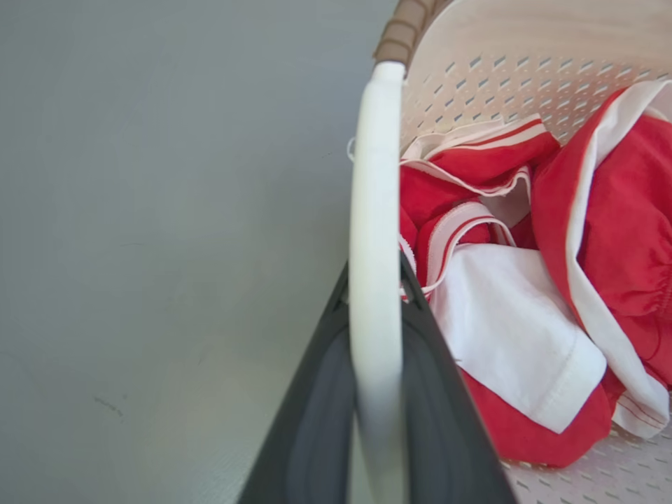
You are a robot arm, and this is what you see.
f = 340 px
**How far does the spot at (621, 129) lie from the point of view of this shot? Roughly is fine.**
In camera coordinates, the spot at (621, 129) has a depth of 14 cm.

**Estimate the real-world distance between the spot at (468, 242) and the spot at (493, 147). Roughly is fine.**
The spot at (468, 242) and the spot at (493, 147) are 5 cm apart.

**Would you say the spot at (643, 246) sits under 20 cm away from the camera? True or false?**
True.

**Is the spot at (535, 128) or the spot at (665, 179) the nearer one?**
Of the spot at (535, 128) and the spot at (665, 179), the one in front from the camera's view is the spot at (665, 179).

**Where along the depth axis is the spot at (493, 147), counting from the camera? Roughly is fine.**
From the viewpoint of this photo, the spot at (493, 147) is 18 cm away.

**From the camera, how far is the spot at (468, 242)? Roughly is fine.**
The z-distance from the camera to the spot at (468, 242) is 18 cm.

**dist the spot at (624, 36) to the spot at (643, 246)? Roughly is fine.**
In the real scene, the spot at (624, 36) and the spot at (643, 246) are separated by 10 cm, point to point.

